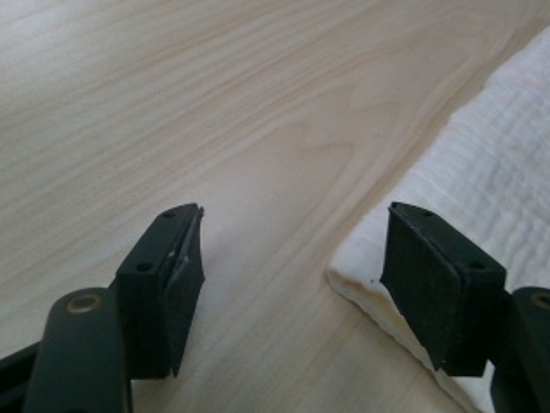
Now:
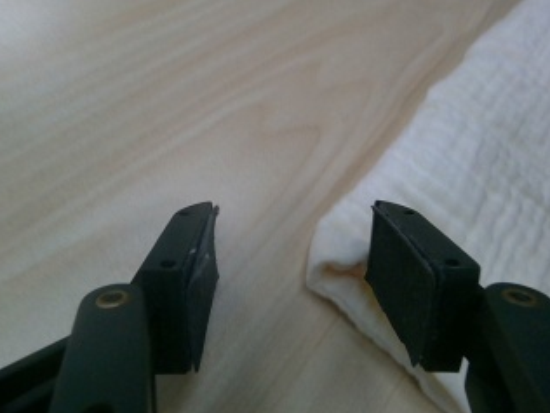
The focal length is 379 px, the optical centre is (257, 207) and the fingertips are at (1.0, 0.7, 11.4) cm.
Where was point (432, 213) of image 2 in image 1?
[451, 226]
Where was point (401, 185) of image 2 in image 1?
[422, 200]
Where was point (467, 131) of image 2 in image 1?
[484, 155]
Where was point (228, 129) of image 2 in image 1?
[273, 144]
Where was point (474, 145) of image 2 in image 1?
[490, 168]
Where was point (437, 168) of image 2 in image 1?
[455, 187]
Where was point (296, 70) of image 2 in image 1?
[333, 92]
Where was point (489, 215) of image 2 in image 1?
[502, 231]
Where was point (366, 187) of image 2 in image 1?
[392, 200]
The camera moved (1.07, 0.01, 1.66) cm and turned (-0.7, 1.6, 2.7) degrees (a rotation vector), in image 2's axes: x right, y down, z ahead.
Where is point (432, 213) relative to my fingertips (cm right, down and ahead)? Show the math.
Match in image 1: (451, 226)
Lens distortion: small
Without the rotation = (451, 226) rotated by (0.7, -1.6, -2.7) degrees = (438, 212)
Disparity in x = 438 - 432 = 6 px, too small to triangulate
Depth by eye ≈ 11.9 cm
Right of the camera = (x - centre x) * depth / focal length = (432 - 257) * 11.9 / 379 = 5.5 cm
Down from the camera = (y - centre y) * depth / focal length = (213 - 207) * 11.9 / 379 = 0.2 cm
Offset = (right, down, depth) - fingertips = (5.5, 0.2, 11.9) - (1.0, 0.7, 11.4) = (4.5, -0.5, 0.5) cm
Between the fingers? maybe
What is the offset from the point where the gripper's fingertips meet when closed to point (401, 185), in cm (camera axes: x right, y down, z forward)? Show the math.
Match in image 1: (422, 200)
Lens distortion: small
Without the rotation = (422, 200) rotated by (0.7, -1.6, -2.7) degrees = (409, 188)
Disparity in x = 409 - 401 = 8 px, too small to triangulate
Depth by eye ≈ 12.3 cm
Right of the camera = (x - centre x) * depth / focal length = (401 - 257) * 12.3 / 379 = 4.7 cm
Down from the camera = (y - centre y) * depth / focal length = (185 - 207) * 12.3 / 379 = -0.7 cm
Offset = (right, down, depth) - fingertips = (4.7, -0.7, 12.3) - (1.0, 0.7, 11.4) = (3.7, -1.4, 0.9) cm
Between the fingers? maybe
